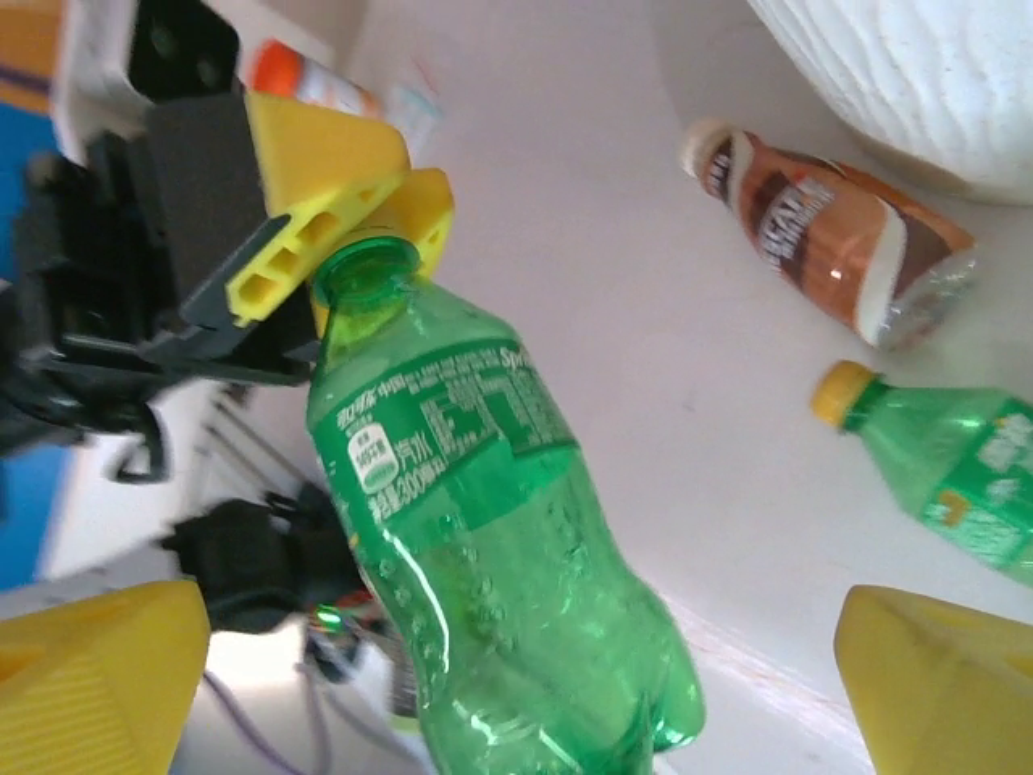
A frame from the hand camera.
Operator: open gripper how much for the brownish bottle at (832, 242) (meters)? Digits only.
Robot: 0.055
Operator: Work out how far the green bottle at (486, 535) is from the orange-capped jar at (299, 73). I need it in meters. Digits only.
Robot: 0.509
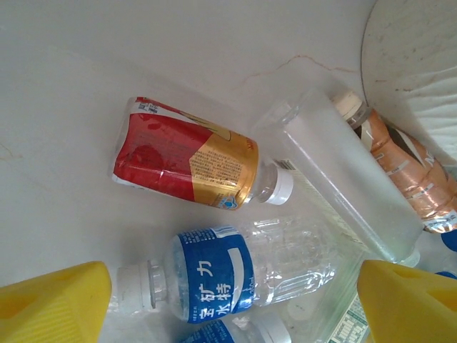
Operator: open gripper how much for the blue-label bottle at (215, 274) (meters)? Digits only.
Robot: 0.060
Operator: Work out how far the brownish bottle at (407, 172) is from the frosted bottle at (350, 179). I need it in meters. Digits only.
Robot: 0.069
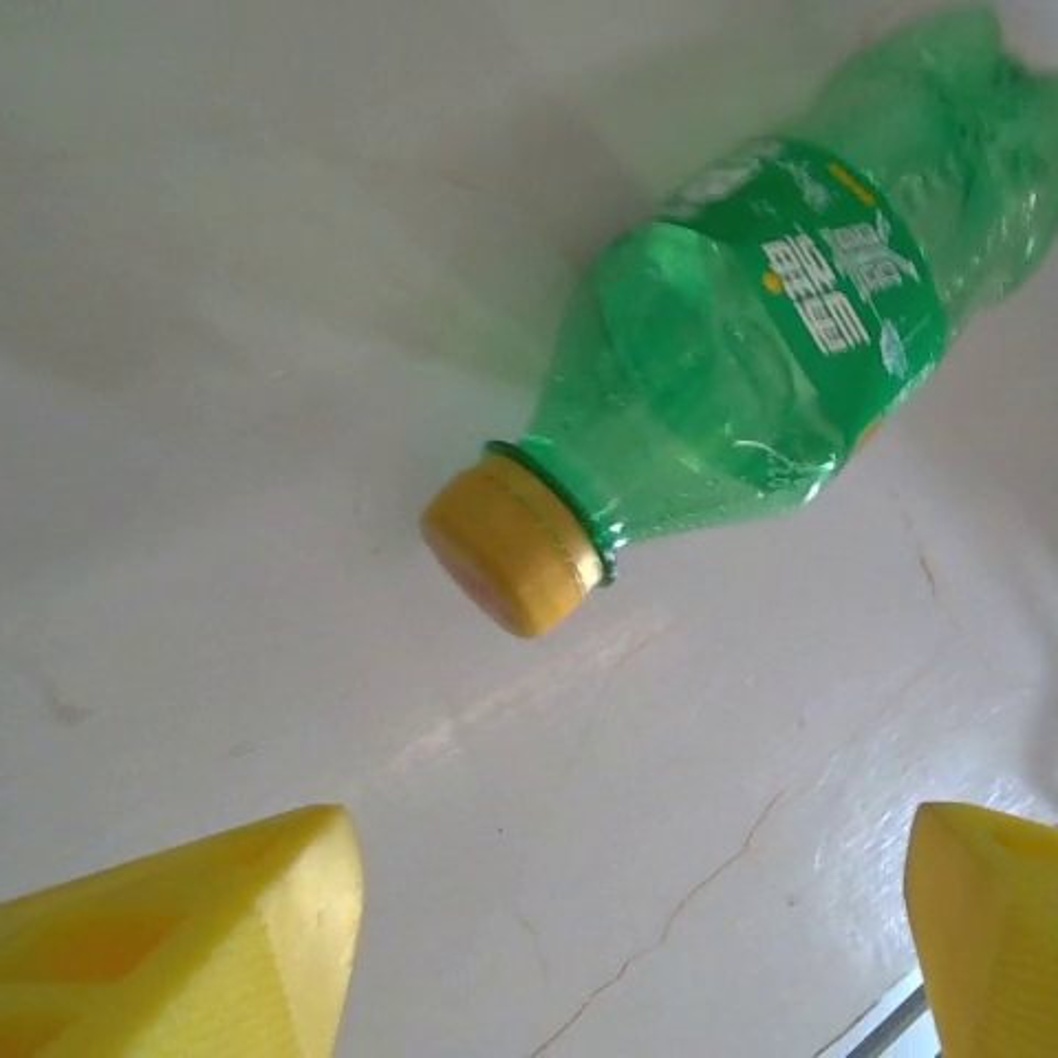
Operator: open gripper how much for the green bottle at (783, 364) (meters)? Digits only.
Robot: 0.052
